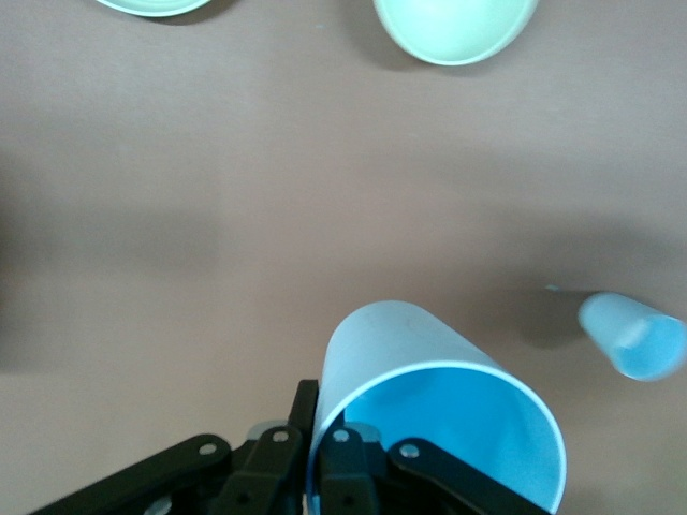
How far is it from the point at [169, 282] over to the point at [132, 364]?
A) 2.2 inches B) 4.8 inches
B) 4.8 inches
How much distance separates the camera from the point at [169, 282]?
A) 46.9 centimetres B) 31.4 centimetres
A) 46.9 centimetres
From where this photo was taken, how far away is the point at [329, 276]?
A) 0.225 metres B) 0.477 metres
B) 0.477 metres
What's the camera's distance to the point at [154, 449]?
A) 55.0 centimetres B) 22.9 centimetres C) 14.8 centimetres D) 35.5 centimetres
A) 55.0 centimetres
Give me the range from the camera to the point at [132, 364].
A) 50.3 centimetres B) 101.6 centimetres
A) 50.3 centimetres
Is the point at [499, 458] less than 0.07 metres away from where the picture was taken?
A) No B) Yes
A) No
